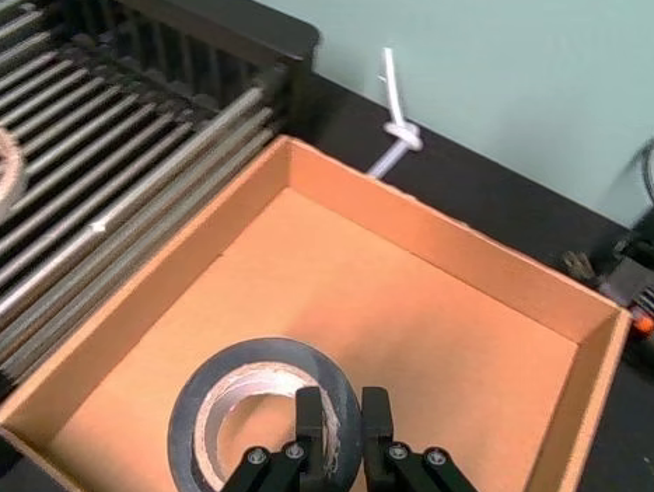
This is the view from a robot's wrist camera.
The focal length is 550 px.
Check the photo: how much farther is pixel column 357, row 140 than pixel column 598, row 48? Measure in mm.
About 82 mm further away.

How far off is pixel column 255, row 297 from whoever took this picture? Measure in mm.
About 292 mm from the camera.

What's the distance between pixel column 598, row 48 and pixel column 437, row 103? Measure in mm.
About 109 mm.

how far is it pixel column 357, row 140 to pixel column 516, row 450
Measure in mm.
212 mm or so.

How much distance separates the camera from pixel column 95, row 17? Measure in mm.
The camera is 371 mm from pixel column 95, row 17.

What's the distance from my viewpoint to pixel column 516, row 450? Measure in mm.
Its depth is about 254 mm.

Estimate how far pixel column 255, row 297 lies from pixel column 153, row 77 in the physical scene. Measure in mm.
My estimate is 179 mm.

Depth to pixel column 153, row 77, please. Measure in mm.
369 mm or so.

